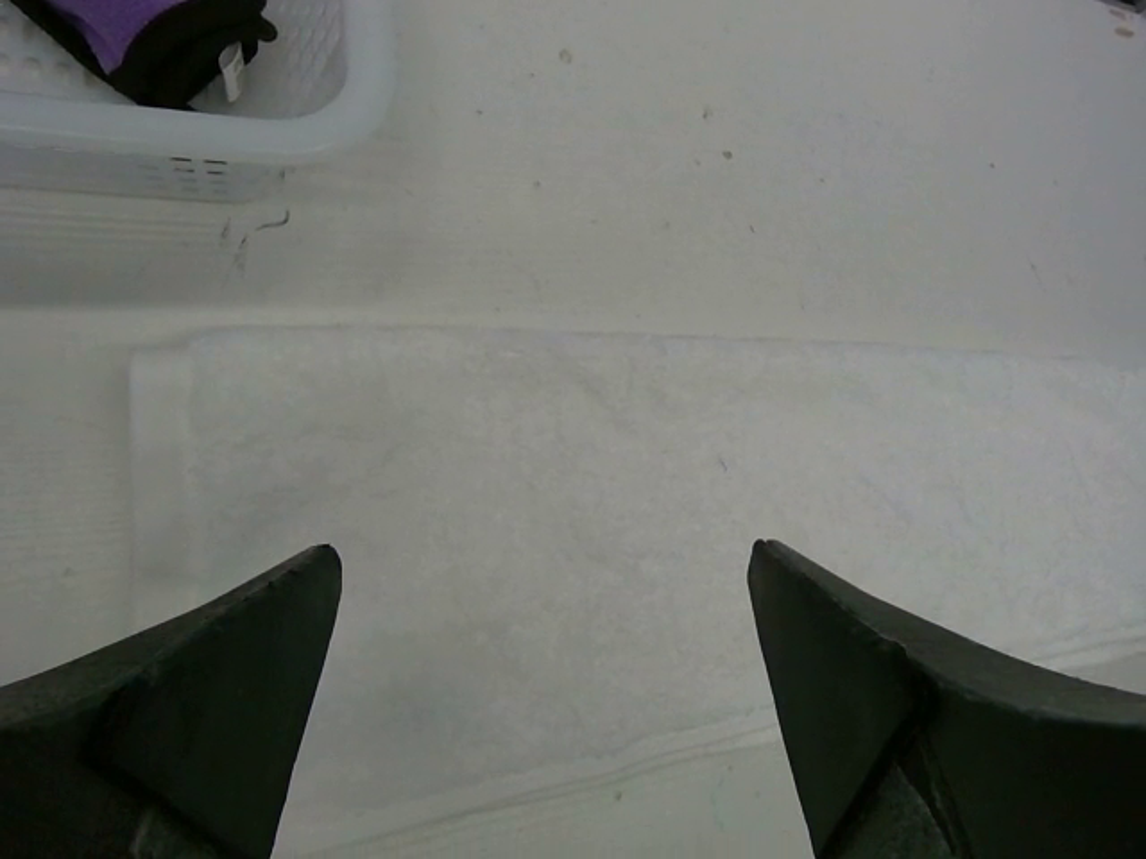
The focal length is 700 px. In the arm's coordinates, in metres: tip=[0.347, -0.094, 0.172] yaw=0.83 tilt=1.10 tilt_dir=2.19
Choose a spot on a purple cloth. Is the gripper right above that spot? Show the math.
Purple cloth: pixel (113, 36)
Spot straight below the gripper: (419, 568)
Offset right in the image ≈ -0.124 m
Offset up in the image ≈ 0.182 m
Image right, in the arm's axes = (cos(yaw), sin(yaw)) = (cos(0.83), sin(0.83)) = (0.675, 0.738)
Image up, in the arm's axes = (-sin(yaw), cos(yaw)) = (-0.738, 0.675)
Move = offset right * image right + offset up * image up = -0.124 * (0.675, 0.738) + 0.182 * (-0.738, 0.675) = (-0.218, 0.031) m
Goal = tip + move = (0.347, -0.094) + (-0.218, 0.031) = (0.129, -0.063) m
Length of the move = sqrt((-0.218)^2 + 0.031^2) = 0.220 m
Lined up (within 0.02 m)? 0.220 >= 0.02, so no
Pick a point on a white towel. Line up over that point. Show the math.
White towel: pixel (543, 505)
Spot straight below the gripper: (419, 568)
Offset right in the image ≈ 0.054 m
Offset up in the image ≈ 0.028 m
Image right, in the arm's axes = (cos(yaw), sin(yaw)) = (cos(0.83), sin(0.83)) = (0.675, 0.738)
Image up, in the arm's axes = (-sin(yaw), cos(yaw)) = (-0.738, 0.675)
Move = offset right * image right + offset up * image up = 0.054 * (0.675, 0.738) + 0.028 * (-0.738, 0.675) = (0.016, 0.059) m
Goal = tip + move = (0.347, -0.094) + (0.016, 0.059) = (0.363, -0.035) m
Length of the move = sqrt(0.016^2 + 0.059^2) = 0.061 m
Lined up before the move (within 0.02 m)? 0.061 >= 0.02, so no
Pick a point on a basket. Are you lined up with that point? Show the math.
Basket: pixel (319, 85)
Spot straight below the gripper: (419, 568)
Offset right in the image ≈ -0.054 m
Offset up in the image ≈ 0.160 m
Image right, in the arm's axes = (cos(yaw), sin(yaw)) = (cos(0.83), sin(0.83)) = (0.675, 0.738)
Image up, in the arm's axes = (-sin(yaw), cos(yaw)) = (-0.738, 0.675)
Move = offset right * image right + offset up * image up = -0.054 * (0.675, 0.738) + 0.160 * (-0.738, 0.675) = (-0.155, 0.068) m
Goal = tip + move = (0.347, -0.094) + (-0.155, 0.068) = (0.192, -0.026) m
Length of the move = sqrt((-0.155)^2 + 0.068^2) = 0.169 m
Lined up (within 0.02 m)? 0.169 >= 0.02, so no
